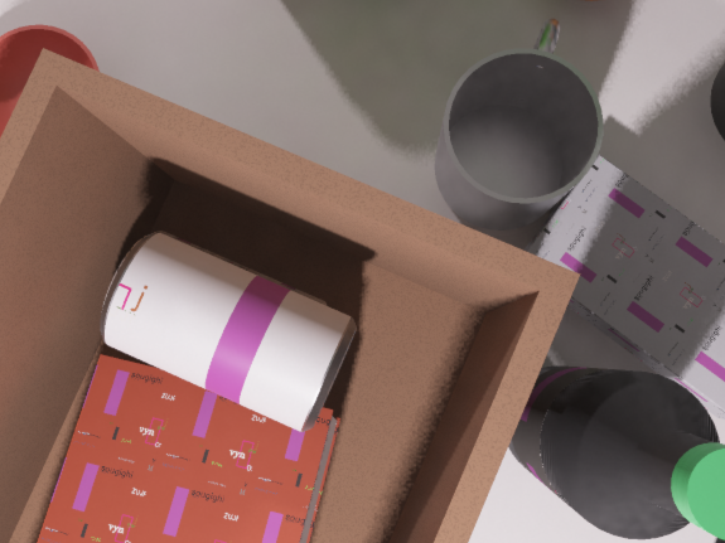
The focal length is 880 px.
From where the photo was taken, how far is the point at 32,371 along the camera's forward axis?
0.506m

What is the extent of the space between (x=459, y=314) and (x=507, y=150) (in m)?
0.117

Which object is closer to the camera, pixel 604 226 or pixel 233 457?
pixel 233 457

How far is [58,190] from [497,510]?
1.133 feet

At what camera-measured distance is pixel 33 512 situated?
0.592 meters

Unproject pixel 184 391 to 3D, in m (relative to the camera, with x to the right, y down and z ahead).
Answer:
(-0.102, 0.068, 0.502)

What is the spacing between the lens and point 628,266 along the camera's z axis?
56.0cm

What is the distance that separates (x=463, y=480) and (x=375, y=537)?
0.231 meters

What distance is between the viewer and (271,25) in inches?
24.48

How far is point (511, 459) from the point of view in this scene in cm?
58.8

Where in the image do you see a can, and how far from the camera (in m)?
(226,330), 0.437 m

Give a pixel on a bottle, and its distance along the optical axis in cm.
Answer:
(633, 454), 35.5 cm

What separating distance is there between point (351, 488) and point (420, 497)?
9.2 cm

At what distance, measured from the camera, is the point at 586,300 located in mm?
559

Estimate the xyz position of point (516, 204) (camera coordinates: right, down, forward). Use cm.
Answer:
(8.7, -3.8, 50.1)

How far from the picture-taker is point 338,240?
53.5 centimetres

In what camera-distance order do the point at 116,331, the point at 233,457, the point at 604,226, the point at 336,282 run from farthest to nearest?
the point at 336,282, the point at 604,226, the point at 233,457, the point at 116,331

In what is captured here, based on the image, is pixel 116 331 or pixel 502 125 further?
pixel 502 125

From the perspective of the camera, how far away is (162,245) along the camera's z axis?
0.455 metres

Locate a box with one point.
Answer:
(656, 285)
